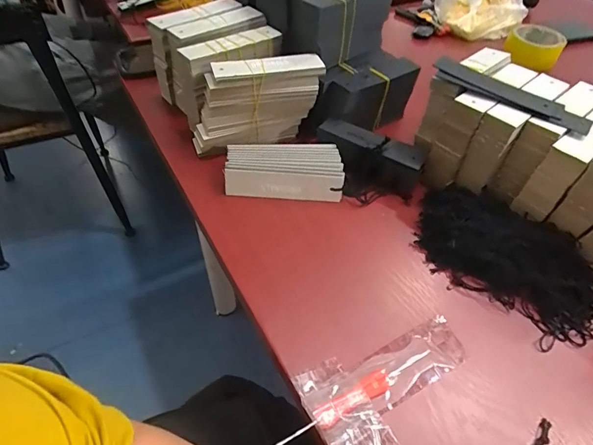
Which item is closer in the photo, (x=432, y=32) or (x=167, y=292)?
(x=432, y=32)

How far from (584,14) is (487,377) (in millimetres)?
1378

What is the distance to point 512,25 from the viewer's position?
77.9cm

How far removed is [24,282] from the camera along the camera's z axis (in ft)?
4.301

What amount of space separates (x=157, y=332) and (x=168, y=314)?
0.198 feet

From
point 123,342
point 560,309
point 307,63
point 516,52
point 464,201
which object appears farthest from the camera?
point 123,342

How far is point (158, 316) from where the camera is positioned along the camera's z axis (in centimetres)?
119.7

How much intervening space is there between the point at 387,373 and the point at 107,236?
48.06 inches

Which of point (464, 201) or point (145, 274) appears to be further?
point (145, 274)

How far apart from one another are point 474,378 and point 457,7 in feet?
2.661

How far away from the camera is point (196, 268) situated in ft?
3.931

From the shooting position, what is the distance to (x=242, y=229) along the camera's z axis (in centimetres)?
40.2

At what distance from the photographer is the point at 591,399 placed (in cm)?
31.2

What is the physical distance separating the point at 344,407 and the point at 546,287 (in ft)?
0.707

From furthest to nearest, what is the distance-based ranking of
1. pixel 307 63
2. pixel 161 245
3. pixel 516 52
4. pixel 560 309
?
pixel 161 245 → pixel 516 52 → pixel 307 63 → pixel 560 309

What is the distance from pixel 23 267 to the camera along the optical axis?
132.5cm

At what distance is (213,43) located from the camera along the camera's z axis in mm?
460

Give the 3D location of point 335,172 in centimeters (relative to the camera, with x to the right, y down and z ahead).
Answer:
(4.3, -5.5, 42.6)

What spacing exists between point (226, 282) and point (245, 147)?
0.700 metres

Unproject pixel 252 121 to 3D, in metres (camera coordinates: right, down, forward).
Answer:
(-0.053, -0.121, 0.469)

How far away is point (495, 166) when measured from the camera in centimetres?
40.9

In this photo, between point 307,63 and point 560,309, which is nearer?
point 560,309

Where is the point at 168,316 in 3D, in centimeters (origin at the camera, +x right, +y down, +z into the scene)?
(-39.2, 28.7, 119.5)
